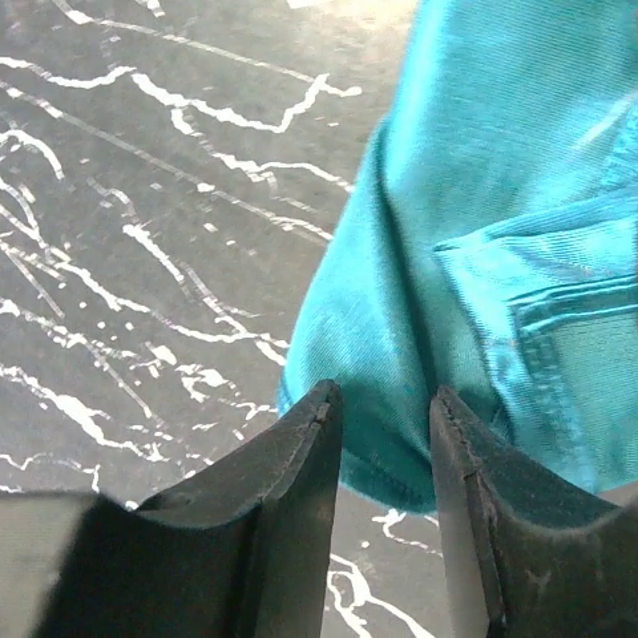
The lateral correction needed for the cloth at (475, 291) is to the right.
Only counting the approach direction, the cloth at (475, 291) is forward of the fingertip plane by 12 mm.
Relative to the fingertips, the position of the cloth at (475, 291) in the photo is higher.
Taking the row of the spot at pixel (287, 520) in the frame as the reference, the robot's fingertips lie above it.
